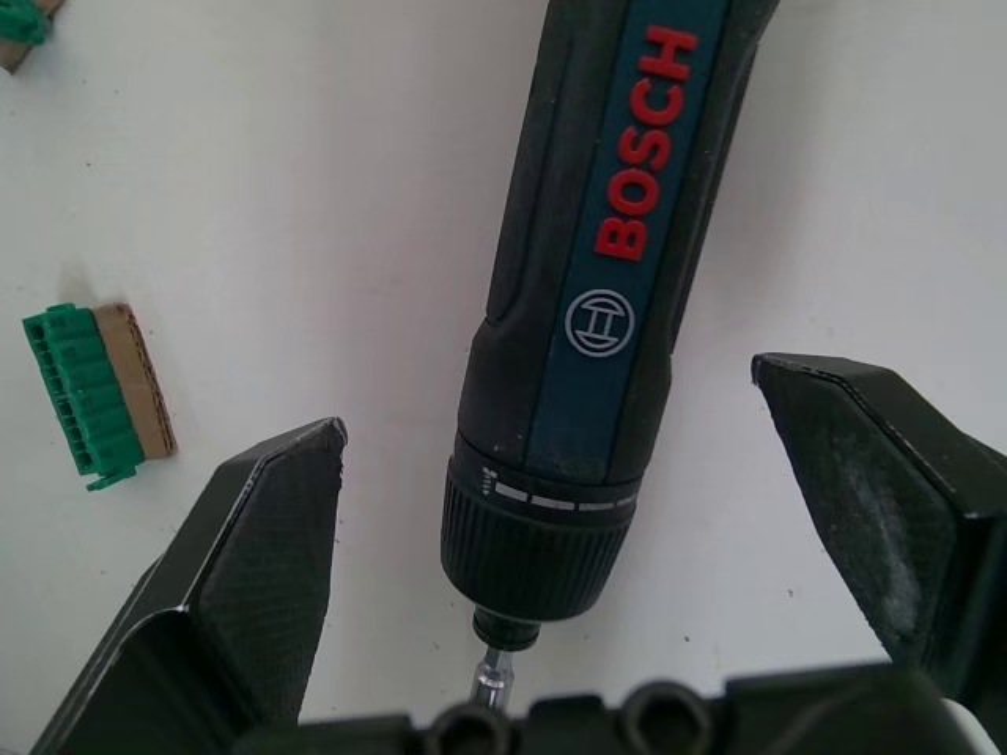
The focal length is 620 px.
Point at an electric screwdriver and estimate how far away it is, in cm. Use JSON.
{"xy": [638, 85], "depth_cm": 9.1}
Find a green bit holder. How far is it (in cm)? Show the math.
Location: (82, 384)
Endpoints: (53, 306), (118, 480)
Size in pixels = √((118 − 53)² + (480 − 306)²) = 186 px
True size ≈ 4.9 cm
Distance from the camera = focal length × true size ÷ size in pixels = 620 × 4.9 ÷ 186 = 16.3 cm
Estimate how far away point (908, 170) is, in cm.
11.4
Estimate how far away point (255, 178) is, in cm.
14.3
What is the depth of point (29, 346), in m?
0.170
